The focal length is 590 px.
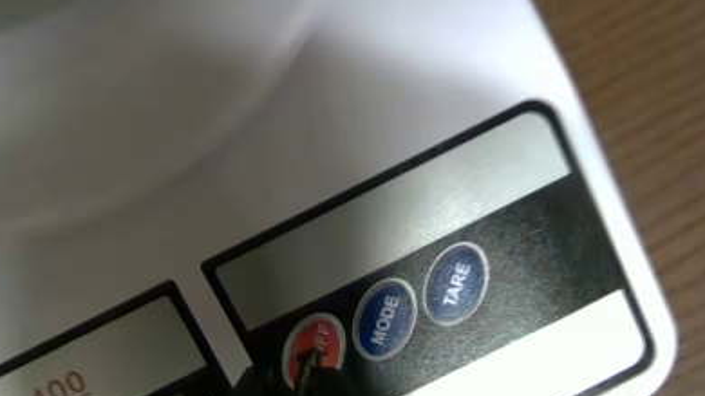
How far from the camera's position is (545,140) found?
108mm

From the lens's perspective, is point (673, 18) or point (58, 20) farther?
point (673, 18)

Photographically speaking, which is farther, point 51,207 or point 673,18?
point 673,18

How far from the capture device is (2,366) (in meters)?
0.10

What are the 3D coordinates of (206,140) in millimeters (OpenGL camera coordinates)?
(-25, 10, -98)

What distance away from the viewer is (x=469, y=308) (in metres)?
0.11

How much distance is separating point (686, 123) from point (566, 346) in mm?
57

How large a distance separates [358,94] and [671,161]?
73 millimetres

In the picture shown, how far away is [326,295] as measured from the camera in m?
0.11

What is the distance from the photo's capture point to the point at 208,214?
102 millimetres

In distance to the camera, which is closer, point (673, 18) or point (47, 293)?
point (47, 293)

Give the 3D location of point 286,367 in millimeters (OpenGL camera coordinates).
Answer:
(-12, -31, -106)

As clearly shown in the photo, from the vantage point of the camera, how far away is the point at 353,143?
0.342 ft

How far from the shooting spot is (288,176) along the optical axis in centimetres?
10.3

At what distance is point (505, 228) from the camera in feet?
0.36

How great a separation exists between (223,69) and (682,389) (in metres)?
0.12

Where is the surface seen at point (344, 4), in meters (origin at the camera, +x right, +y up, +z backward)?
(-0.002, 0.034, -0.102)

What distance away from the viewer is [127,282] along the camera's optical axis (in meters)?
0.10

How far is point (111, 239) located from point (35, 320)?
20 mm

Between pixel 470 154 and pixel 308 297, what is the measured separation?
0.127ft

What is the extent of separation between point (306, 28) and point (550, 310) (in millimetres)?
67
